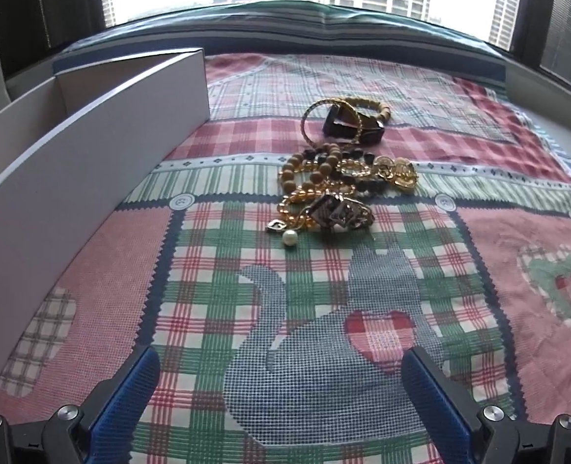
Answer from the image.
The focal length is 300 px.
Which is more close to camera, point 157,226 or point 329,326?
Point 329,326.
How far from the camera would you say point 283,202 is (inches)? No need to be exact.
10 in.
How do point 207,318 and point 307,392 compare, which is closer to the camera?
Point 307,392.
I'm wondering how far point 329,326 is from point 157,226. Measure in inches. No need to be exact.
6 in.
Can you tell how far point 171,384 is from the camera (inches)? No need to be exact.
6 in.
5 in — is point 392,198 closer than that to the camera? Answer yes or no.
No.
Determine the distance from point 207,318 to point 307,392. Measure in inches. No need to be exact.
3 in.
